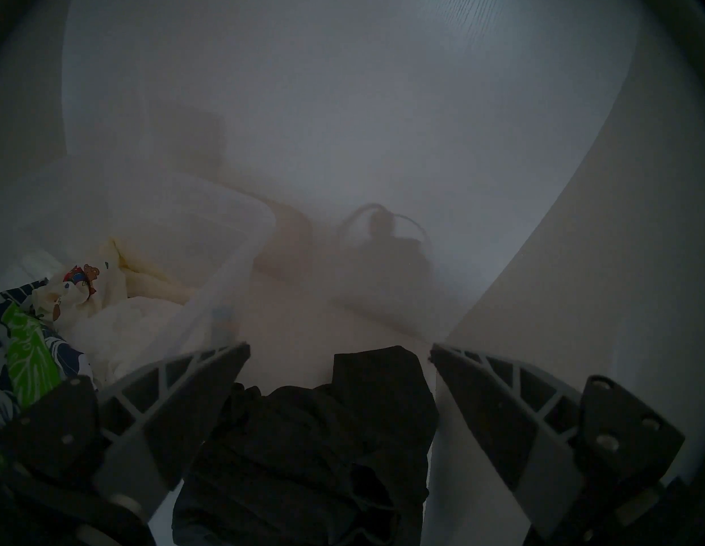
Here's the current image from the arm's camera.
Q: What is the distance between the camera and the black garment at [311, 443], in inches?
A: It's about 9.6in away.
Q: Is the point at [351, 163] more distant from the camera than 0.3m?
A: Yes
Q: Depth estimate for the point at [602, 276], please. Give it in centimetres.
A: The depth is 22.2cm.
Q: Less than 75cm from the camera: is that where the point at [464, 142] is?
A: Yes
